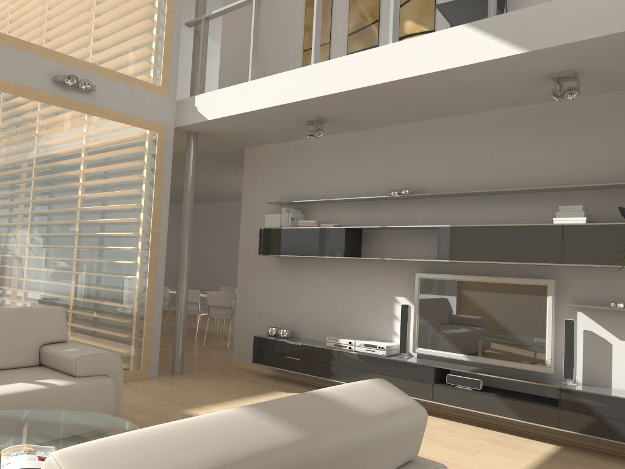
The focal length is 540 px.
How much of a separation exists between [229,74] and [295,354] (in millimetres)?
3787

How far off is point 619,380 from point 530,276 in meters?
0.98

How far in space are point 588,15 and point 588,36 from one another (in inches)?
5.3

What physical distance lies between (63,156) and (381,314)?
3.36 meters

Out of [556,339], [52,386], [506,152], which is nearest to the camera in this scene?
[52,386]

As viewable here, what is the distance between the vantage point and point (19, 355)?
382 cm

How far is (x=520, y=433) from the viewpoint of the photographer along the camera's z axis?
170 inches

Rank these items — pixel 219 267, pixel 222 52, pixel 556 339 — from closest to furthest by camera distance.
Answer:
pixel 556 339 < pixel 222 52 < pixel 219 267

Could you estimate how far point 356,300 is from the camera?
18.2 feet

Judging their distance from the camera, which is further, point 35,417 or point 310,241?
point 310,241

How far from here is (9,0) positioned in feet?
15.3

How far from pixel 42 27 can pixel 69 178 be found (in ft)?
4.45

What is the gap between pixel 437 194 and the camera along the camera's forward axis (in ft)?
15.9

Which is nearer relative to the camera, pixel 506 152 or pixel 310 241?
pixel 506 152

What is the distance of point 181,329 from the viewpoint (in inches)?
234

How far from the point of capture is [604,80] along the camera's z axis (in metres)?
3.94

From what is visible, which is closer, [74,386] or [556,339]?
[74,386]

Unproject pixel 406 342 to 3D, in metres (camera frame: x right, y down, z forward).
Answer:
(0.87, 0.99, 4.98)

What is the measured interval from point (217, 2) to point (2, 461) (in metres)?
7.97

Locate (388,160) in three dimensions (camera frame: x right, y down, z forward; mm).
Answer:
(762, -744, 5428)

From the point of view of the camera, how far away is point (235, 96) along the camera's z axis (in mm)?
5325

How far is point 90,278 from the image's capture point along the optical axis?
5205 mm

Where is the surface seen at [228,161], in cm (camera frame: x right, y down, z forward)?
(-120, -104, 775)
